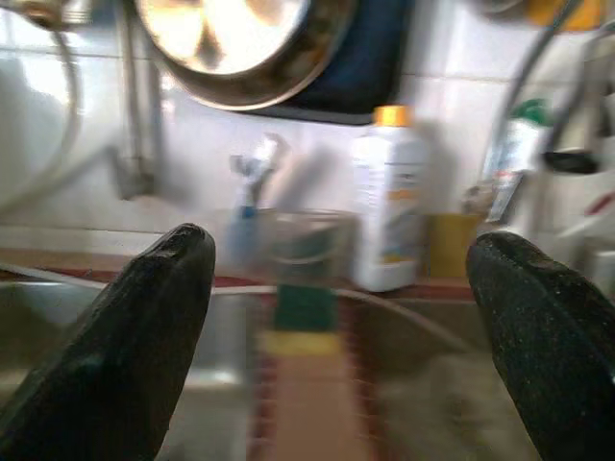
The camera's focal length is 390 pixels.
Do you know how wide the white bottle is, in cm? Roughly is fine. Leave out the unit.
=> 7
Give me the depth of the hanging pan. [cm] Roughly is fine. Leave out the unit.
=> 42
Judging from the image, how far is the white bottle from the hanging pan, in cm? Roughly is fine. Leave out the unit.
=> 24
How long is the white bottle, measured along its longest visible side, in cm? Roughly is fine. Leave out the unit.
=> 22
